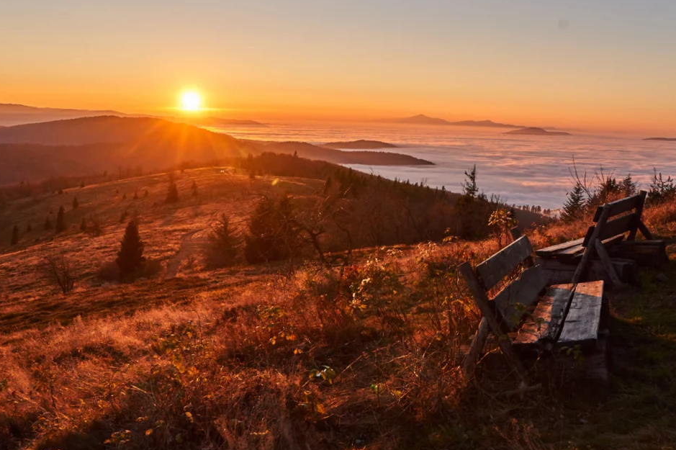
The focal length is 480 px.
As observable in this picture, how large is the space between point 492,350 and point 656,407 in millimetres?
1419

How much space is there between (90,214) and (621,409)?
83821 mm

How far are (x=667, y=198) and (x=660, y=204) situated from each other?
2.09m

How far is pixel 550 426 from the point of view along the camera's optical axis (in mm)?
4204

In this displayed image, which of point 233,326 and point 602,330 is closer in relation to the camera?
point 602,330

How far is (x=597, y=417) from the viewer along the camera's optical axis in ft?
13.9

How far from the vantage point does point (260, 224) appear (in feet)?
109

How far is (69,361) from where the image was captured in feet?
27.8

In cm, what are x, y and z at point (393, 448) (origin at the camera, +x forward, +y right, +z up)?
(421, 48, -194)

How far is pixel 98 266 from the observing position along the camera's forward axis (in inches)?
1577

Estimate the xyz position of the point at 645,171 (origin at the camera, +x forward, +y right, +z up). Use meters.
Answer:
(33.38, 20.93, 3.67)

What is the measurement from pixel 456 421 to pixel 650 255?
5380 mm

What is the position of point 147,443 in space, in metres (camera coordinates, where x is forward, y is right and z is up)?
(4.33, -1.71, -1.96)

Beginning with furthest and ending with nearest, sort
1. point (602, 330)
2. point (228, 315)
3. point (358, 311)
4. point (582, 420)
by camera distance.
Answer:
point (228, 315) > point (358, 311) > point (602, 330) > point (582, 420)

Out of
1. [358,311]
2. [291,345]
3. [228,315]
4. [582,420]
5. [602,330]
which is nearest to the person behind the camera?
[582,420]

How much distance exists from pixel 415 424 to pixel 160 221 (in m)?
63.4

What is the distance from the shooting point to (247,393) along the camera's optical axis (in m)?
4.94

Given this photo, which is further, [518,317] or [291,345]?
[291,345]

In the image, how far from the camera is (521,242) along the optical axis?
627cm

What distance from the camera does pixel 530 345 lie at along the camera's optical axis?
473cm

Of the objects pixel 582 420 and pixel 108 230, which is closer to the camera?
pixel 582 420

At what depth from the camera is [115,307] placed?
60.0 ft

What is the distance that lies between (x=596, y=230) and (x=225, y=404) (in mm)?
6175
